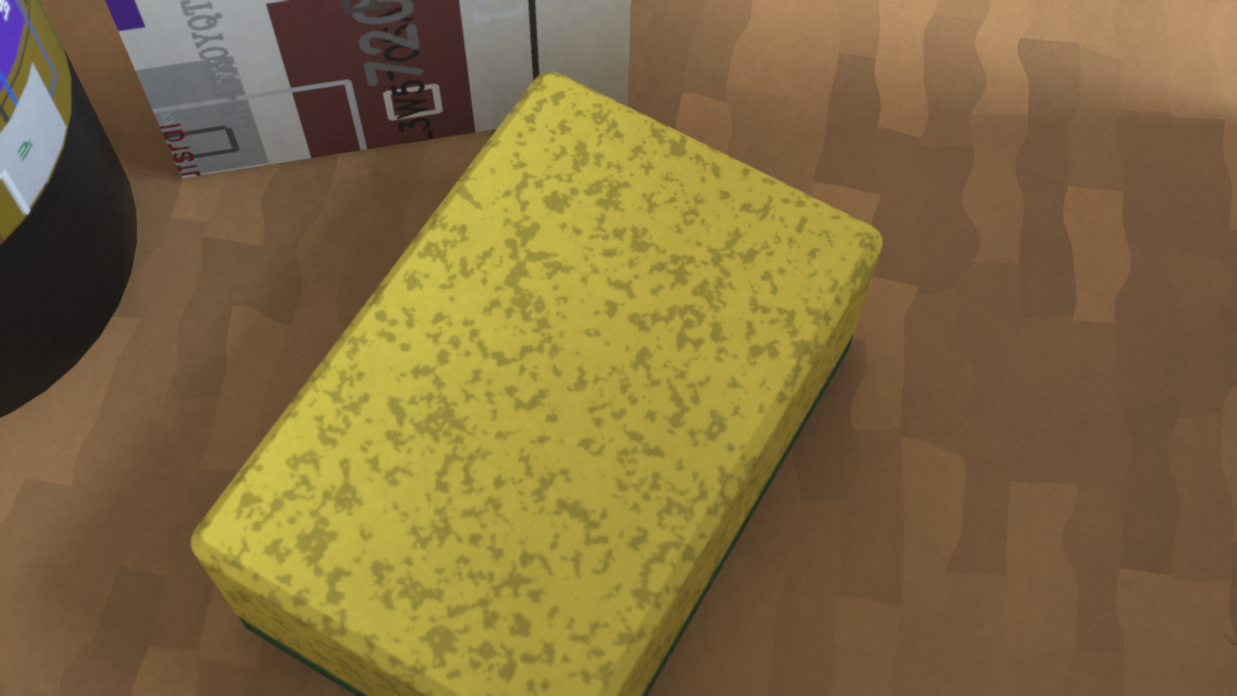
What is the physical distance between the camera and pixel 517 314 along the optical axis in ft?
0.767

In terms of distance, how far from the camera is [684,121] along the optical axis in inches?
11.65

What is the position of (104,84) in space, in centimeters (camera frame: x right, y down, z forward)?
(-9.8, -5.0, 29.8)

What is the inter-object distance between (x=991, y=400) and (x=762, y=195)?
0.195 feet

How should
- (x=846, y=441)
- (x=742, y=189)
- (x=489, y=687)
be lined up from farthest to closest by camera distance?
1. (x=846, y=441)
2. (x=742, y=189)
3. (x=489, y=687)

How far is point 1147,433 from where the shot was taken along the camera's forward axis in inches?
10.54

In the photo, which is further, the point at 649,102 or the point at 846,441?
the point at 649,102

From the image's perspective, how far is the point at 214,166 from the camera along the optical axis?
0.287 metres

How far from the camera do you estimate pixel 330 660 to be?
229 millimetres

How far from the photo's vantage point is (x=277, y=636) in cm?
23.8

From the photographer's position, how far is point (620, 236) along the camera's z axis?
240 mm

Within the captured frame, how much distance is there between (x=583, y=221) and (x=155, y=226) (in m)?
0.090

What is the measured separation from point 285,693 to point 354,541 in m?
0.042

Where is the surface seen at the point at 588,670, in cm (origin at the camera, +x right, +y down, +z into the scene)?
(-0.4, 4.3, 21.0)

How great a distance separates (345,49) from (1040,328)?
0.429 feet

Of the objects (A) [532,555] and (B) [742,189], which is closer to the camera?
(A) [532,555]

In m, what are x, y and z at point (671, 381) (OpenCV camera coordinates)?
(0.008, 0.005, 0.229)

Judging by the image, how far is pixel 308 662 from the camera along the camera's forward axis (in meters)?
0.243

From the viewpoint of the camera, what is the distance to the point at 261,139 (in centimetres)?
28.2

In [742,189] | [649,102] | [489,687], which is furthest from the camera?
[649,102]

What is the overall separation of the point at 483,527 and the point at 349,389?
0.030 meters

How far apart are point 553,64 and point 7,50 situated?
9.5 cm

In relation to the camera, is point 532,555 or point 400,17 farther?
point 400,17
